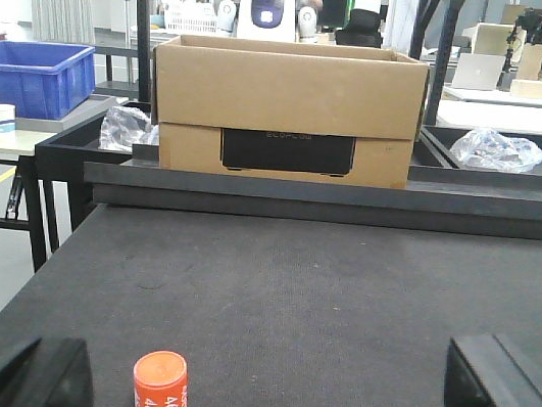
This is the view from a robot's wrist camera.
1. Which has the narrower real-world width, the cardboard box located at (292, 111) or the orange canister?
orange canister
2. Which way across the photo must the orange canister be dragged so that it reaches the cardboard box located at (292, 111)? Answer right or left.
right
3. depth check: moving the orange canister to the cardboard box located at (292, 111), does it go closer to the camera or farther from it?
farther
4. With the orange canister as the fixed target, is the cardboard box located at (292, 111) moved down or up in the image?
down
